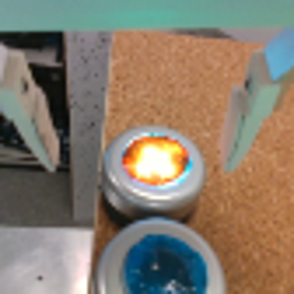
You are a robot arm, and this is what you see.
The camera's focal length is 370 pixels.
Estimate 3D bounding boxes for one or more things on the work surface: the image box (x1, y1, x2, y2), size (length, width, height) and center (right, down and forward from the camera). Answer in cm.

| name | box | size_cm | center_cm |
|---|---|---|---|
| silver metal tin | [102, 126, 206, 217] | [6.7, 6.3, 3.9] | [0.3, 2.3, 24.8] |

